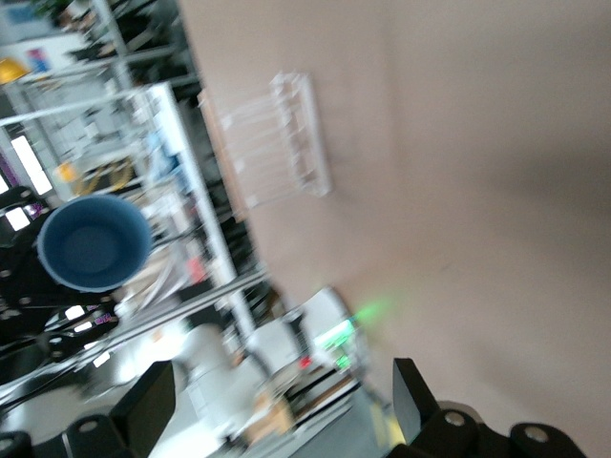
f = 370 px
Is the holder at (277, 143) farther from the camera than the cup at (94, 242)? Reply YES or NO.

YES

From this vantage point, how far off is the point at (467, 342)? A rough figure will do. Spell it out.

fifty-five centimetres

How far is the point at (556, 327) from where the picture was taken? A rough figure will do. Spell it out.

forty centimetres

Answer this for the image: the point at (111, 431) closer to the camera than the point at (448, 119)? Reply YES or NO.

YES

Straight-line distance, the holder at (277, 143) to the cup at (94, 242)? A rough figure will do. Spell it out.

sixty-four centimetres

